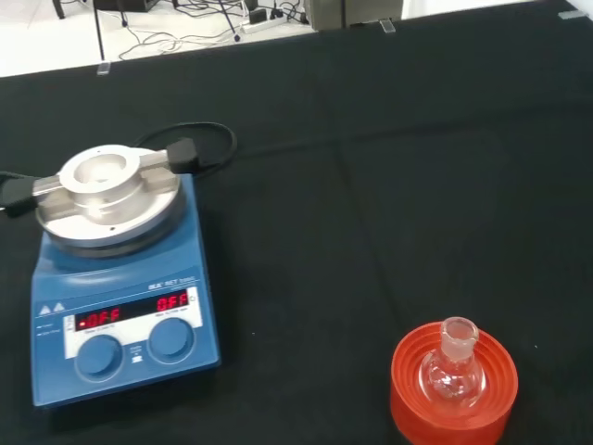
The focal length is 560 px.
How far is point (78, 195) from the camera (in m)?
0.538
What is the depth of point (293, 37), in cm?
100.4
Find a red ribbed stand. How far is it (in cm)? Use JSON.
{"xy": [417, 419], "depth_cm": 42.1}
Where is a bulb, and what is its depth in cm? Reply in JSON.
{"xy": [451, 379], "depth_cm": 43.2}
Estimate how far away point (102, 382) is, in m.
0.480
